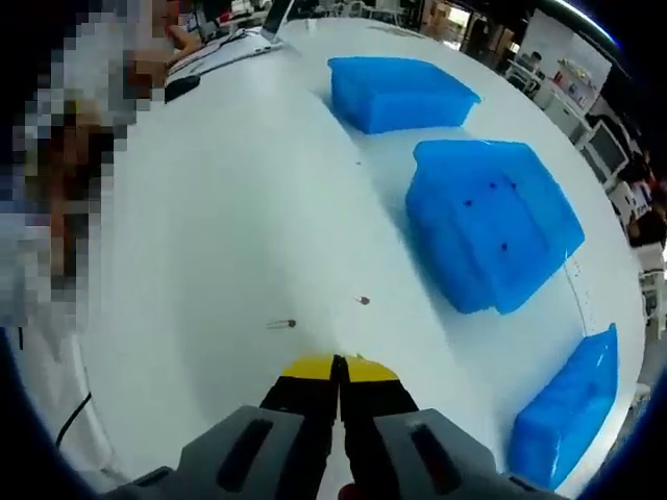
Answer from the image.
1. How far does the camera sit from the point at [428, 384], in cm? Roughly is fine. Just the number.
13
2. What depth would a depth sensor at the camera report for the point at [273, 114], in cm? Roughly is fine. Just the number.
24
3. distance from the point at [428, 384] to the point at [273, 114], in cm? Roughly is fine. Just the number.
33
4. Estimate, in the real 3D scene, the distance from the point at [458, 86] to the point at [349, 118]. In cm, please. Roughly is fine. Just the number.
17
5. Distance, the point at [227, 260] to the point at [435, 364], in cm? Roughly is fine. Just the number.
17
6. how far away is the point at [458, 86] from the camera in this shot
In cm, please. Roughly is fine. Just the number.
20
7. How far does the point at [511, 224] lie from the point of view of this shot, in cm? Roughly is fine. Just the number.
17
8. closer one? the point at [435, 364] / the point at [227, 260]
point at [435, 364]
